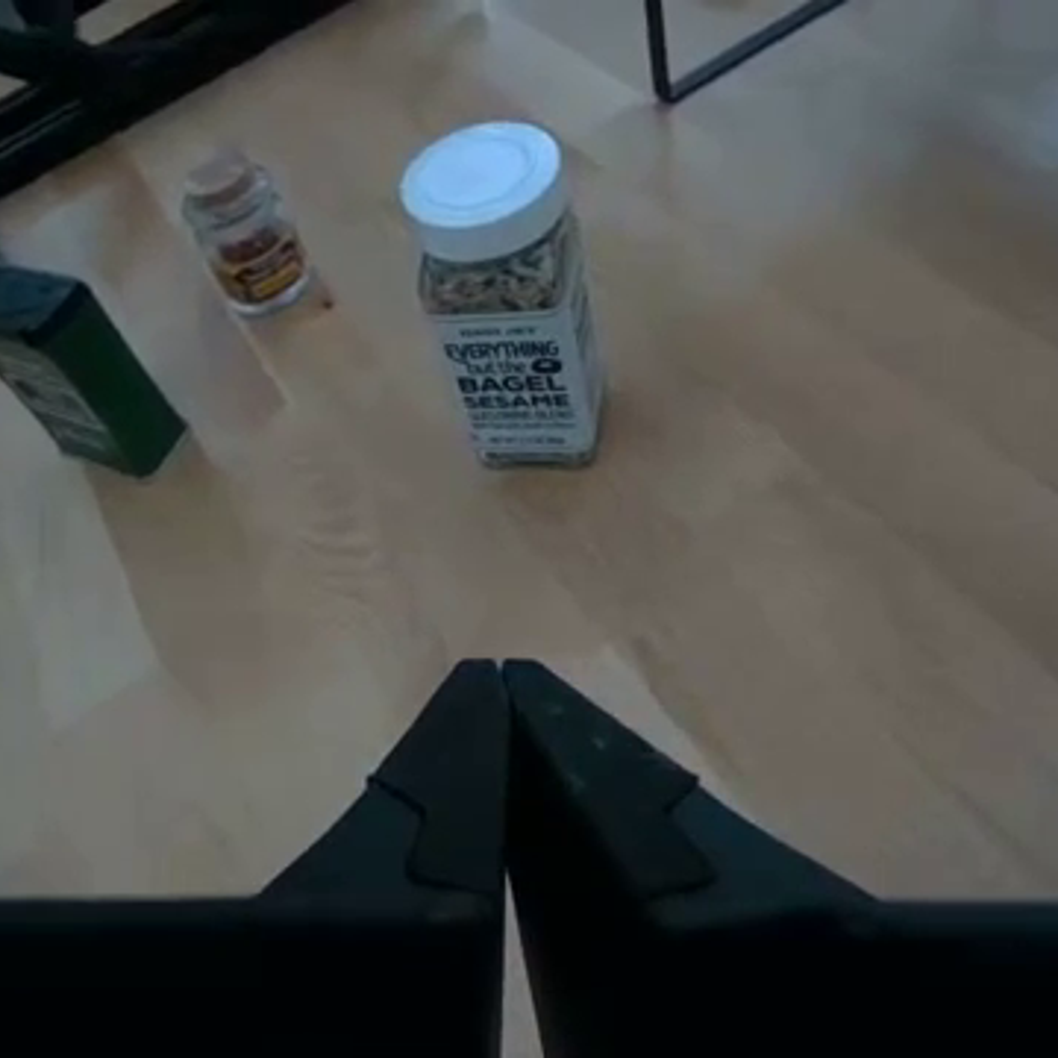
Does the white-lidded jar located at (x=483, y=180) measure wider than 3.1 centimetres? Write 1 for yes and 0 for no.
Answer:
1
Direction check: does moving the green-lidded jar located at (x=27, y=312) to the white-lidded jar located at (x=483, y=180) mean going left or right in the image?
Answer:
Right.
